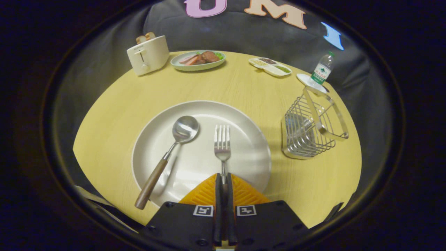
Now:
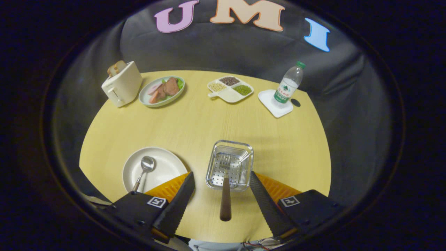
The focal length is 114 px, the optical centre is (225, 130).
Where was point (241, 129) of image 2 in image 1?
[293, 99]
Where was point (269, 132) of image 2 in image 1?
[314, 106]
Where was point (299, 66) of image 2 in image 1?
[331, 54]
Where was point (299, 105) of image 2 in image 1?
[328, 91]
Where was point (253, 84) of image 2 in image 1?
[288, 67]
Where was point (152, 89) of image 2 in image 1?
[185, 59]
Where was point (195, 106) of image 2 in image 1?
[242, 74]
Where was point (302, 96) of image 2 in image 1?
[327, 85]
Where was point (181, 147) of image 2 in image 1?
[235, 108]
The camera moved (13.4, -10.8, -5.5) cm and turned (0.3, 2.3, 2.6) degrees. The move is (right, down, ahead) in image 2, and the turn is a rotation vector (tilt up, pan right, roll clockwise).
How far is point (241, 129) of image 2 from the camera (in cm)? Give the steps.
Match in image 1: (293, 99)
Lens distortion: too large to triangulate
Estimated depth ≈ 34.3 cm
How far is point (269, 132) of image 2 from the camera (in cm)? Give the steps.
Match in image 1: (314, 106)
Lens distortion: too large to triangulate
Estimated depth ≈ 34.4 cm
